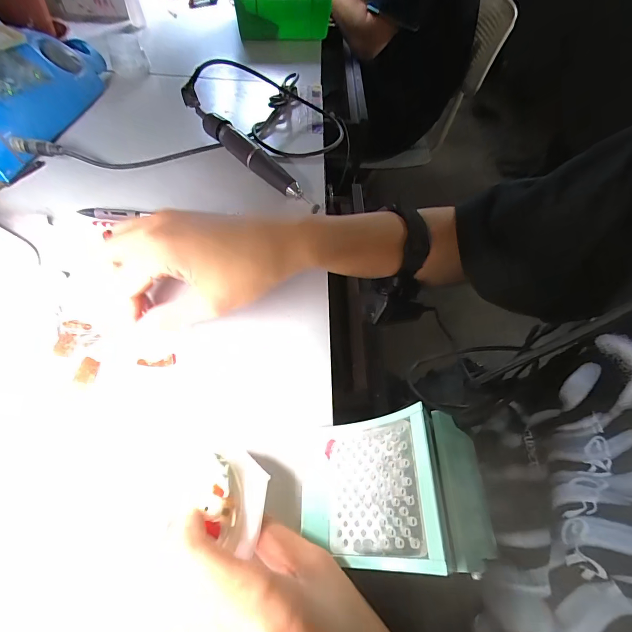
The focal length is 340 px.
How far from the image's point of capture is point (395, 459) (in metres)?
0.19

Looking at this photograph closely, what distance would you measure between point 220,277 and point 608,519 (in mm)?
282

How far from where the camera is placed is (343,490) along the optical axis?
0.21 metres

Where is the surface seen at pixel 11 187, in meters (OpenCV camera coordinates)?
(-0.334, -0.141, 0.377)

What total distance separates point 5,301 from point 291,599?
0.33m

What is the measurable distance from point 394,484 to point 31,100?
1.842 ft

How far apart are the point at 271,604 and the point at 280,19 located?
1.03m

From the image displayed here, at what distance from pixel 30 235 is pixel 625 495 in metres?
0.52

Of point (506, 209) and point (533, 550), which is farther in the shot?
point (506, 209)

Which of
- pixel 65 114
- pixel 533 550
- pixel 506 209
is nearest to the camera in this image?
pixel 533 550

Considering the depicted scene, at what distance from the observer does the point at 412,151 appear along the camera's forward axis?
1229 millimetres

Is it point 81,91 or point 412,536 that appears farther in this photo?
point 81,91

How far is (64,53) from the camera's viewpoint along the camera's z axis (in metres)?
0.46

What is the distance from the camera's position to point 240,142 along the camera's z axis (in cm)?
40.7

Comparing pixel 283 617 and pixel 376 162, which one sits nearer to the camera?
pixel 283 617

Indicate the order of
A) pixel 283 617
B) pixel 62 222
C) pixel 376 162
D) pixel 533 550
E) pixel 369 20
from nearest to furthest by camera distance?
pixel 283 617
pixel 533 550
pixel 62 222
pixel 369 20
pixel 376 162

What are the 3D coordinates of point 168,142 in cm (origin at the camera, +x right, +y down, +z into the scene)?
(-25.5, -30.0, 59.2)

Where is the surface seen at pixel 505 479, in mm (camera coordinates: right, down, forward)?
(165, 143, 299)

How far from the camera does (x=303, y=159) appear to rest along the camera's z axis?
1.425 ft

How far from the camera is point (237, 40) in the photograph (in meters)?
0.72

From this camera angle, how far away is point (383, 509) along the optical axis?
0.18m

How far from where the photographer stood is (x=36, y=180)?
1.275 feet

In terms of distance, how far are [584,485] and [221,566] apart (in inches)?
9.73
